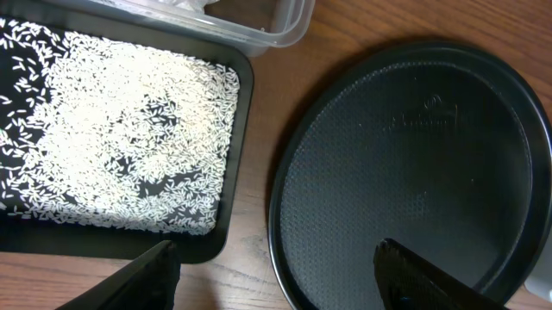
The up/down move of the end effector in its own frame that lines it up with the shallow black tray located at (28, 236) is 9 centimeters down.
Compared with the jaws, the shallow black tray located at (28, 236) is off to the left.
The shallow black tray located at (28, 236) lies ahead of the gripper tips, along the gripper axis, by 11 centimeters.
